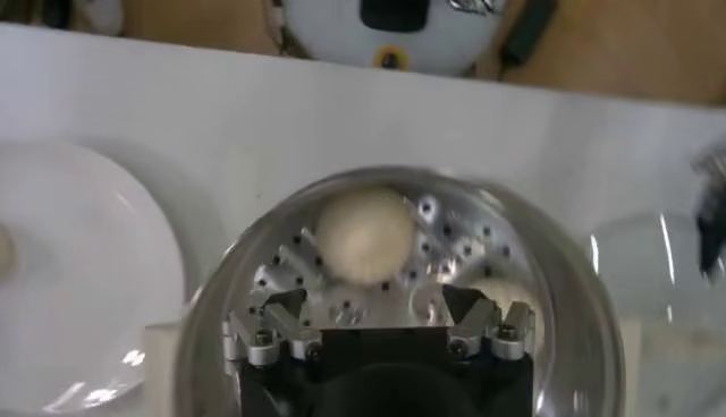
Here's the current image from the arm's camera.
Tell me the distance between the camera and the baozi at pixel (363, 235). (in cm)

25.5 cm

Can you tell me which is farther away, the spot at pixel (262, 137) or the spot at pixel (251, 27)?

the spot at pixel (251, 27)

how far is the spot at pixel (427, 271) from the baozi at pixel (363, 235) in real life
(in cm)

7.9 cm

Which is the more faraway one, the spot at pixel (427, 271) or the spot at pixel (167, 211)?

the spot at pixel (167, 211)

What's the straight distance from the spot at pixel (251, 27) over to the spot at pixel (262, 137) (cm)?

83.2 cm

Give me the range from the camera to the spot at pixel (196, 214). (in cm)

43.9 cm

